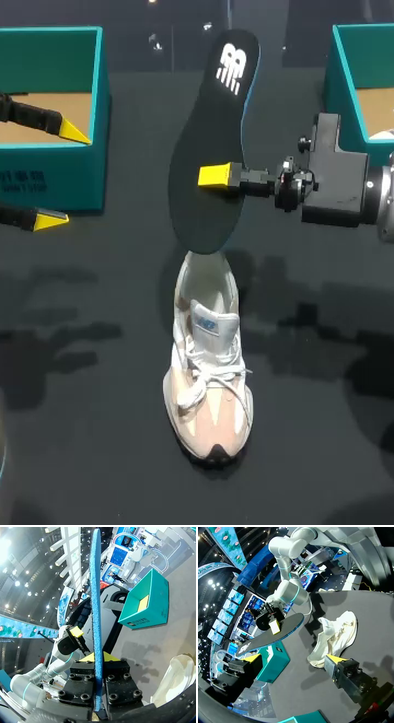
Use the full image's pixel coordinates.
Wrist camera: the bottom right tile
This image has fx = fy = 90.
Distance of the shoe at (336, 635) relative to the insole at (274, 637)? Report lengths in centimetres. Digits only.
22.0
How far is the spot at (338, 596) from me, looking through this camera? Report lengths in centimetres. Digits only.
51.0
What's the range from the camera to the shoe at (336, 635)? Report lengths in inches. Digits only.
11.5
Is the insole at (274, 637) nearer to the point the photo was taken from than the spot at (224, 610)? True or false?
true
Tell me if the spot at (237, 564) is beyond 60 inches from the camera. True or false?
true
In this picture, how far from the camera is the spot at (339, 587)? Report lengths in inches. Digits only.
68.2
